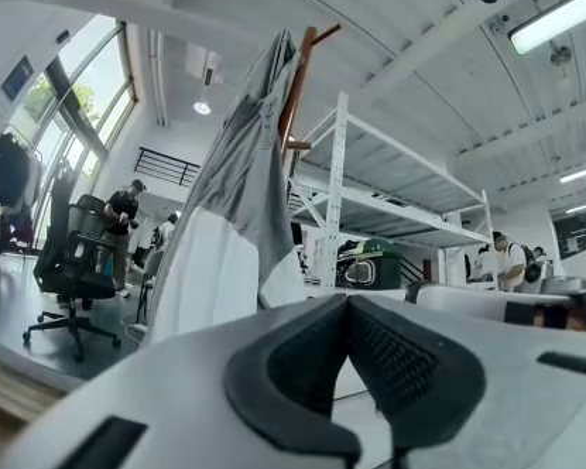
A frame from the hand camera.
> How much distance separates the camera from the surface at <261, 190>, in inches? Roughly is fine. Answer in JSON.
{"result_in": 10}
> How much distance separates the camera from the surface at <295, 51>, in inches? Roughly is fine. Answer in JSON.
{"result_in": 15}
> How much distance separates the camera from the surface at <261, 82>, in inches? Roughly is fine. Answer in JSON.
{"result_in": 12}
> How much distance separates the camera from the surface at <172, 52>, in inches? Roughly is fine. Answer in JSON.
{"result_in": 132}
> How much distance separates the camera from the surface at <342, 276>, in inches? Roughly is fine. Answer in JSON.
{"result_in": 41}
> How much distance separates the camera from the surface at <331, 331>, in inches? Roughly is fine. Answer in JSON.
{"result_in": 4}
